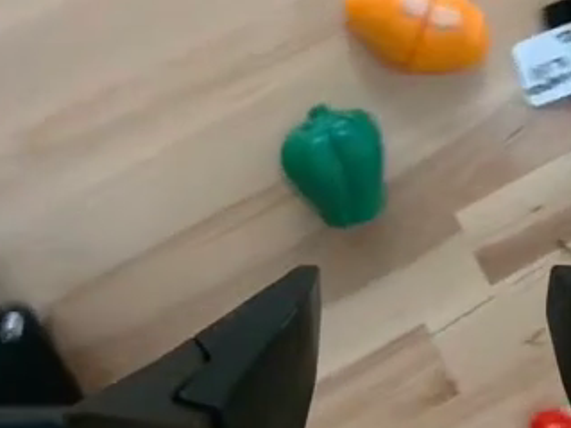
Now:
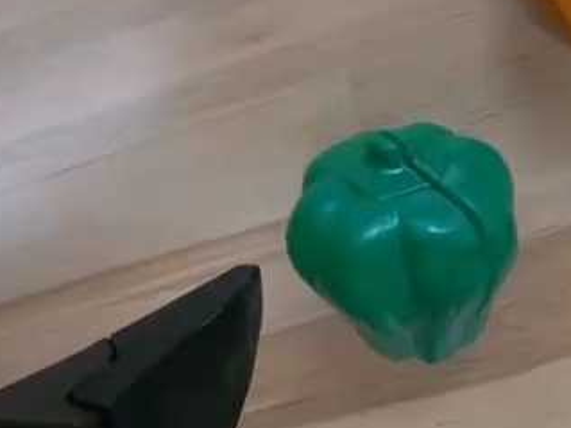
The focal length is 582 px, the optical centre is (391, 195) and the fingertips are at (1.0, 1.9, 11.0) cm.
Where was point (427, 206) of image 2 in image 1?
[339, 125]
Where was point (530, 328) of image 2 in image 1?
[418, 226]
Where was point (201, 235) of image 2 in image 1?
[245, 192]
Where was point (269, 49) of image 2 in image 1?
[260, 95]
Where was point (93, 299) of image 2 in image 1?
[189, 244]
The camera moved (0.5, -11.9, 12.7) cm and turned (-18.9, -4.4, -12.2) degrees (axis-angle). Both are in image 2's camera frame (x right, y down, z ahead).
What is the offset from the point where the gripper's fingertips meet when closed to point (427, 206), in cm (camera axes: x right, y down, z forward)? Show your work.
In image 1: (339, 125)
Lens distortion: small
Corrected for the turn = (339, 125) rotated by (18.9, 4.4, 12.2) degrees = (420, -90)
Parallax in y = -90 - 206 = -296 px
Pixels from centre = -90 - 195 = -285 px
Depth = (focal length × move down - pixels from centre × move ahead) / parallax = (582 × (-11.9) - (-285) × 12.7) / (-296) = (-6925.8 - (-3619.5)) / (-296) = -3306.3 / (-296) = 11.2 cm
Right of the camera = (x - centre x) × depth / focal length = (427 - 391) × 11.2 / 582 = 0.7 cm
Down from the camera = (y - centre y) × depth / focal length = (206 - 195) × 11.2 / 582 = 0.2 cm
From the fingertips = (right, down, depth) - fingertips = (0.7, 0.2, 11.2) - (1.0, 1.9, 11.0) = (-0.3, -1.7, 0.2) cm
Between the fingers? maybe
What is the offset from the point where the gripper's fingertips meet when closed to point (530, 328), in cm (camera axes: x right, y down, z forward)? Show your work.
In image 1: (418, 226)
Lens distortion: small
Corrected for the turn = (418, 226) rotated by (18.9, 4.4, 12.2) degrees = (479, 41)
Parallax in y = 41 - 328 = -287 px
Pixels from centre = 41 - 195 = -154 px
Depth = (focal length × move down - pixels from centre × move ahead) / parallax = (582 × (-11.9) - (-154) × 12.7) / (-287) = (-6925.8 - (-1955.8)) / (-287) = -4970 / (-287) = 17.3 cm
Right of the camera = (x - centre x) × depth / focal length = (530 - 391) × 17.3 / 582 = 4.1 cm
Down from the camera = (y - centre y) × depth / focal length = (328 - 195) × 17.3 / 582 = 4.0 cm
From the fingertips = (right, down, depth) - fingertips = (4.1, 4.0, 17.3) - (1.0, 1.9, 11.0) = (3.1, 2.1, 6.3) cm
Between the fingers? no
